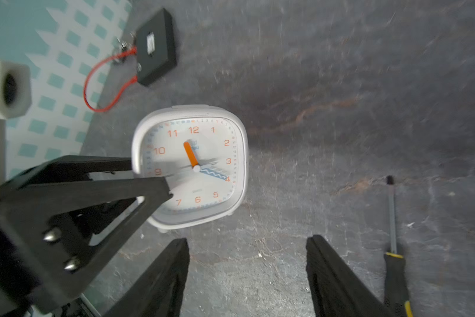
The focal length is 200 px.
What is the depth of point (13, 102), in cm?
12.5
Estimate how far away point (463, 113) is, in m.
0.210
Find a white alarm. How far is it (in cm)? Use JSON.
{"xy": [190, 147], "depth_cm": 17.6}
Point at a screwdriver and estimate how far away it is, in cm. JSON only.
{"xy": [396, 297], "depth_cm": 18.5}
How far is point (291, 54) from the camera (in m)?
0.320
